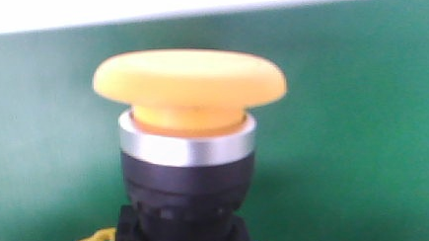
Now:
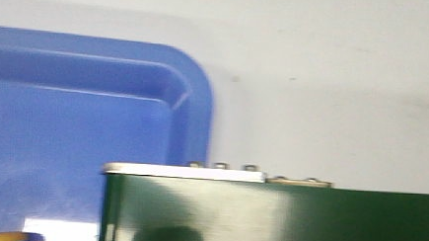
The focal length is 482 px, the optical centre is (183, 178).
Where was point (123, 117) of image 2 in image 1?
out of view
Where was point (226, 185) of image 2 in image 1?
out of view
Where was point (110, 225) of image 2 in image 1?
out of view
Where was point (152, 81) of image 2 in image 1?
out of view
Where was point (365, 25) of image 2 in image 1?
out of view
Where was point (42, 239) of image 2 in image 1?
out of view
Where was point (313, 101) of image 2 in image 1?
out of view
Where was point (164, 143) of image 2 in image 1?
out of view
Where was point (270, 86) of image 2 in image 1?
out of view
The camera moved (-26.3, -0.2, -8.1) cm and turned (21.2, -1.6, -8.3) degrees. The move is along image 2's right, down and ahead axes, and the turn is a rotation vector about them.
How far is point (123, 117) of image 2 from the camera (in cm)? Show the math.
In image 1: out of view, so can't triangulate
Estimated depth ≈ 29.9 cm
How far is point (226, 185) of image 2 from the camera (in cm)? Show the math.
In image 1: out of view, so can't triangulate
Estimated depth ≈ 23.4 cm
